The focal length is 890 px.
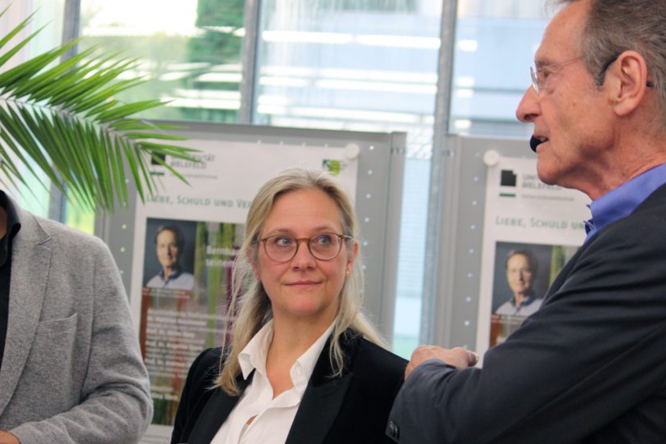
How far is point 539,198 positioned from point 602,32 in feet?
8.78

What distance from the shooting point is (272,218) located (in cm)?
241

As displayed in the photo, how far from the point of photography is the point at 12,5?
4.90m

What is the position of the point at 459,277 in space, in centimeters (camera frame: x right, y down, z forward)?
(59, 26, 418)

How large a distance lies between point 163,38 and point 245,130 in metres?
2.55

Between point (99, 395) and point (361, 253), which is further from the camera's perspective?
point (361, 253)

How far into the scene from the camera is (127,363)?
2.65 metres

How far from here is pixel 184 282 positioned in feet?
13.9

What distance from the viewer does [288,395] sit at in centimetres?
224

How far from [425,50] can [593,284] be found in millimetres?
5111

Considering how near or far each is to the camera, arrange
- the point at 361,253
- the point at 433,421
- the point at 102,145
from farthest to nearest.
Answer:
the point at 361,253 → the point at 102,145 → the point at 433,421

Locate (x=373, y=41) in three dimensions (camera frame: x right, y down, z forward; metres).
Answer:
(0.29, -1.28, 6.38)

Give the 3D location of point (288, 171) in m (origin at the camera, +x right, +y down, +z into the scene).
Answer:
(-0.12, -0.14, 2.48)

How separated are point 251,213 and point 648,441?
1.37m

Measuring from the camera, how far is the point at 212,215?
4.24m

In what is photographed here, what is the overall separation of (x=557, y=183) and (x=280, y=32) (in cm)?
506

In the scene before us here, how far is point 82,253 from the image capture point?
2677 mm

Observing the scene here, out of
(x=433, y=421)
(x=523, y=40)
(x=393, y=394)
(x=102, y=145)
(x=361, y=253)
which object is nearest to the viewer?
(x=433, y=421)

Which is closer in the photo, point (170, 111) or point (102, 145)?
point (102, 145)

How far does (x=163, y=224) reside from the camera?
425 centimetres

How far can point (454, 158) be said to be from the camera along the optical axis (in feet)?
13.8

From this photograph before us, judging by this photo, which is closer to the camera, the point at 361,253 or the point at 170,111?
the point at 361,253

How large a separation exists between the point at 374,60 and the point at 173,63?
1451mm
